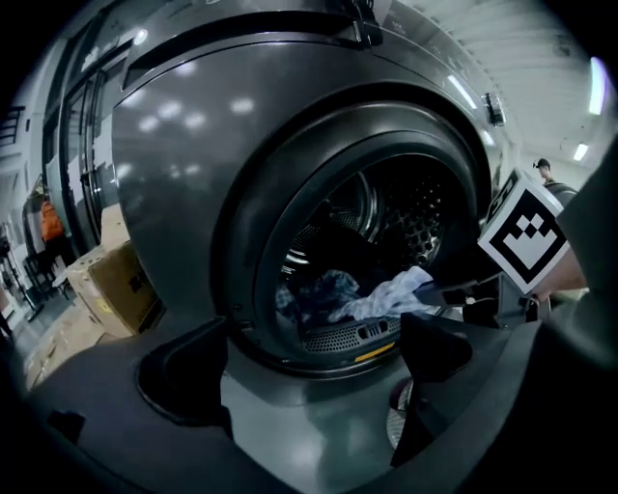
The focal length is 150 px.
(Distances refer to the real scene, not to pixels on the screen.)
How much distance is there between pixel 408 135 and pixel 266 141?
0.12m

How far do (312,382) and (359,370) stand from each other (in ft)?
0.36

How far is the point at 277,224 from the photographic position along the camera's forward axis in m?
0.11

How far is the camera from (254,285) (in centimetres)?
12.4

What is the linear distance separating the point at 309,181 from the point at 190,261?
0.11 metres

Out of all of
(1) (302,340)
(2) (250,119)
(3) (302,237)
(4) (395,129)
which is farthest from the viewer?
(3) (302,237)

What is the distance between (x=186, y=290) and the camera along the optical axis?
0.10 meters

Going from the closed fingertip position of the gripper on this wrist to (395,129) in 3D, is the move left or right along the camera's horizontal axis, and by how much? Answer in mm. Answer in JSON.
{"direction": "right", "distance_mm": 58}

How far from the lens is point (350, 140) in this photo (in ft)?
0.29

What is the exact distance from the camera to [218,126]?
6.1 centimetres

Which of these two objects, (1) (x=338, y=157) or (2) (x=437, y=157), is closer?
(1) (x=338, y=157)

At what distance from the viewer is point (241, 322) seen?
0.465 feet

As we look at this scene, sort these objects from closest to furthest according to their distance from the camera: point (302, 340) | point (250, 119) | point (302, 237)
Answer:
point (250, 119), point (302, 340), point (302, 237)

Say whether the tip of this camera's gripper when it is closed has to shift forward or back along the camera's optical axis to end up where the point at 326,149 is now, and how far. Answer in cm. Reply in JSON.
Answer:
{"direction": "back", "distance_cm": 2.1}

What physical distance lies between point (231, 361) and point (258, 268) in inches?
6.59

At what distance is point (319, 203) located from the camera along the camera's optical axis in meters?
0.11

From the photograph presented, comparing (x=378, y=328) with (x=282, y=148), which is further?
(x=378, y=328)

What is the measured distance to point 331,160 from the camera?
9.4 centimetres

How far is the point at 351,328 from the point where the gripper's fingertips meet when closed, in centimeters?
21.4

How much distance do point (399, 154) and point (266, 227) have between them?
0.13 metres

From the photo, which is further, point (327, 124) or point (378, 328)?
point (378, 328)

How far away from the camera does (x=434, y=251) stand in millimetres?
370

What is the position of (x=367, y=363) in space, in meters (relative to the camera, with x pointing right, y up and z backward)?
(0.124, -0.267, -0.271)

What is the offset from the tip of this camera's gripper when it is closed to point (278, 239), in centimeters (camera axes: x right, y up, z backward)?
(-3.5, 5.9, -0.3)

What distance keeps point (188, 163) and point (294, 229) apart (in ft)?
0.28

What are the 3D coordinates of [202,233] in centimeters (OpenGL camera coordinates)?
(-7.6, 0.9, -8.6)

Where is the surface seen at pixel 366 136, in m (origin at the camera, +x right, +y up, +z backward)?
(0.039, 0.082, -0.090)
